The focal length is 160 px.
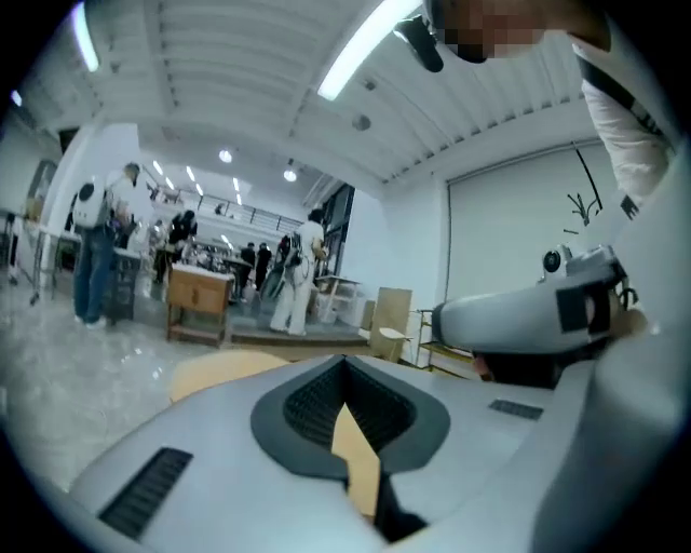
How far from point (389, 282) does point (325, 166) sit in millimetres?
2061

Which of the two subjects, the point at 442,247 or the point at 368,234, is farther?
the point at 368,234

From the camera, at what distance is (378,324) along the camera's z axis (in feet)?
7.91

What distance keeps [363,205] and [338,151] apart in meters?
1.39

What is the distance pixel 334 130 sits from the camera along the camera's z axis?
5.926 ft

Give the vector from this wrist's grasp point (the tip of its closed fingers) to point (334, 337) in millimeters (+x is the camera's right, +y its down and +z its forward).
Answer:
(-141, 785, 2019)

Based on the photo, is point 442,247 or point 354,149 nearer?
point 442,247

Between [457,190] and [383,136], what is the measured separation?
1249mm

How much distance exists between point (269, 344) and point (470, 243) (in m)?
2.62

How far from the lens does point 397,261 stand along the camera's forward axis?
7.773 feet

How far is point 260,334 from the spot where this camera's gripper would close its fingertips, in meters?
1.95

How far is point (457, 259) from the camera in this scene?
5.824 ft

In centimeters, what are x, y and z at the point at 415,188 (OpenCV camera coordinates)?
(111.6, -137.2, 226.9)

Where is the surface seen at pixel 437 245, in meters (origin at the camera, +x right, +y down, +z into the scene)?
(1.157, -0.371, 1.839)

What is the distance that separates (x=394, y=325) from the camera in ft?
7.09

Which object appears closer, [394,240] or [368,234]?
[394,240]

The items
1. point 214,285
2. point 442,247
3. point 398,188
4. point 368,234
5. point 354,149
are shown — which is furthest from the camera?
point 368,234

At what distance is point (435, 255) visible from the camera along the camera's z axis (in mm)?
1843

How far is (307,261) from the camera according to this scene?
1.80 metres

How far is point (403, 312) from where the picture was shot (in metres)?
2.09

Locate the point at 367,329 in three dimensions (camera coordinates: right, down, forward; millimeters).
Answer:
(382, 877, 2548)

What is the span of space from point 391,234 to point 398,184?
3.069 feet

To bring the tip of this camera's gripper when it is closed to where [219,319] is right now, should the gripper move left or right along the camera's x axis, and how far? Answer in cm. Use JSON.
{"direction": "left", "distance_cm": 127.3}

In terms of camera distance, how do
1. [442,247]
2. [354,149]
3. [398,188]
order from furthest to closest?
1. [398,188]
2. [354,149]
3. [442,247]

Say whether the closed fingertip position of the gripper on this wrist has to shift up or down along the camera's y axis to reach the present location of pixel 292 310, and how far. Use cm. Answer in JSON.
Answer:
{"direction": "down", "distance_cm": 36.0}

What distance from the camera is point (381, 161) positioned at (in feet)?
7.47

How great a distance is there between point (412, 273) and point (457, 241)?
712 millimetres
